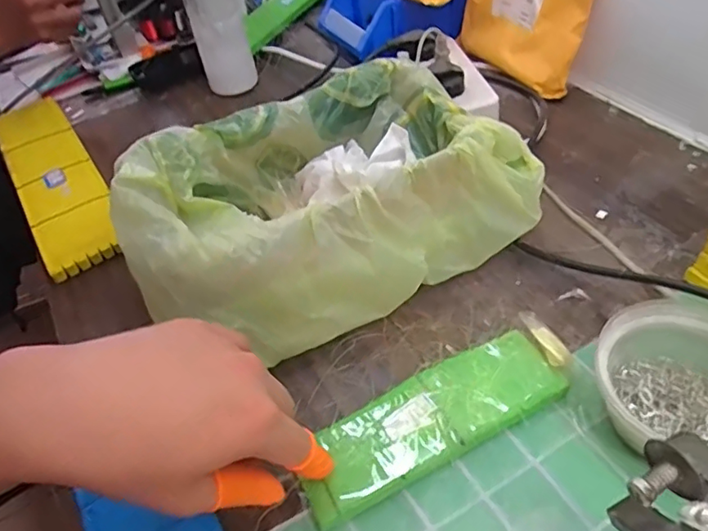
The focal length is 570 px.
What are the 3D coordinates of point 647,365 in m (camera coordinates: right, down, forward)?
(0.187, 0.064, 0.361)

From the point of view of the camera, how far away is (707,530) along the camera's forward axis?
19.5cm

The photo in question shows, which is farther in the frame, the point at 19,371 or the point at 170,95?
the point at 170,95

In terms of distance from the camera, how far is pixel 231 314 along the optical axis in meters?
0.384

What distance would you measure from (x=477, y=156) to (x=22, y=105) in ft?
2.010

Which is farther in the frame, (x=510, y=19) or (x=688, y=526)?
(x=510, y=19)

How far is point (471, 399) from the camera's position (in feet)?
1.198

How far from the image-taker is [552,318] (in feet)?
1.376

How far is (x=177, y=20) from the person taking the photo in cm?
76.4

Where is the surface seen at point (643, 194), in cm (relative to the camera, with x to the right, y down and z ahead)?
(25.6, -6.3, 50.2)

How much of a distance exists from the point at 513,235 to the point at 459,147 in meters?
0.089

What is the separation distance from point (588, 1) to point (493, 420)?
1.399ft

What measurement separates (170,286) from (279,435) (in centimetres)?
15.2

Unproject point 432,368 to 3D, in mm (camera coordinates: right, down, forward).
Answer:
(53, 70, 387)

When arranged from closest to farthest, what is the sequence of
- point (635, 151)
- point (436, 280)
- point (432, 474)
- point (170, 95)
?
point (432, 474), point (436, 280), point (635, 151), point (170, 95)

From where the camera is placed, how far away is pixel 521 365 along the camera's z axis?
1.240ft

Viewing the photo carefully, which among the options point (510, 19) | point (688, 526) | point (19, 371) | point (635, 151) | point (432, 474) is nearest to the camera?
point (688, 526)

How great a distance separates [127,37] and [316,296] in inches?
21.69

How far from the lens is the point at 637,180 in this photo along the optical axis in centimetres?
51.6

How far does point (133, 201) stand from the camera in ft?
1.273

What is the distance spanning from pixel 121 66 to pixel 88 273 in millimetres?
361

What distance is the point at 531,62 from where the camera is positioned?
616mm

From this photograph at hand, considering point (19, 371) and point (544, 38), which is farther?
point (544, 38)
